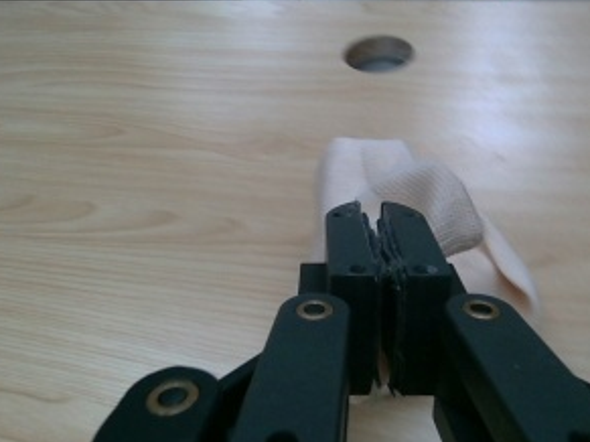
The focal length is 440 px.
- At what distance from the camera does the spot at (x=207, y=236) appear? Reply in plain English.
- I'd say 0.223 m.
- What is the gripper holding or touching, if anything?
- It is right at a pale pinkish piece of fabric, though it's hard to tell whether it is actually pinching it.
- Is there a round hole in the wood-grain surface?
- Yes, there is a round hole near the top of the view.
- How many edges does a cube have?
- A cube has twelve edges.
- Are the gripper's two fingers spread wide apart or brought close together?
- They are brought close together, nearly or fully closed.
